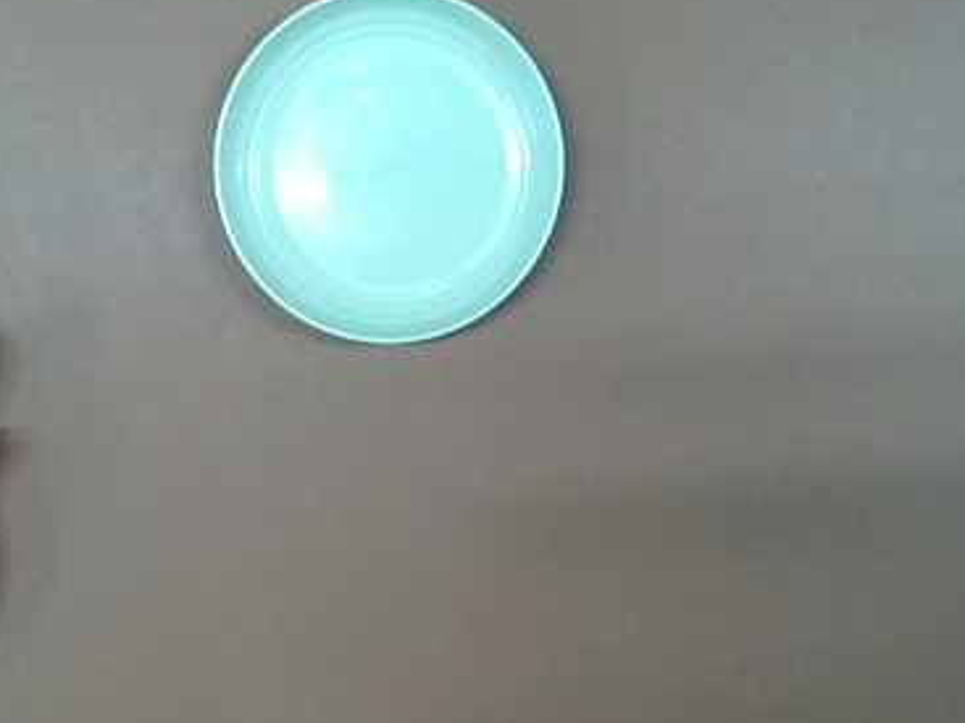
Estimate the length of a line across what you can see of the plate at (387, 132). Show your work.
Physical size ≈ 19.9 cm
Edges: (216, 164), (564, 164)
Size in pixels = 564 − 216 = 348 px
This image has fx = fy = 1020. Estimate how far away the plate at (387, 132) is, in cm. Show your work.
Depth = focal length × physical size / size in pixels = 1020 × 19.9 / 348 = 58.3 cm
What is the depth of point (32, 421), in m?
0.632
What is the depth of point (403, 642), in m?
0.651
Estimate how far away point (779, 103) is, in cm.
59.2
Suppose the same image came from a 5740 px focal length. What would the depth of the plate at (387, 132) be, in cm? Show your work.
Depth = focal length × physical size / size in pixels = 5740 × 19.9 / 348 = 328.2 cm
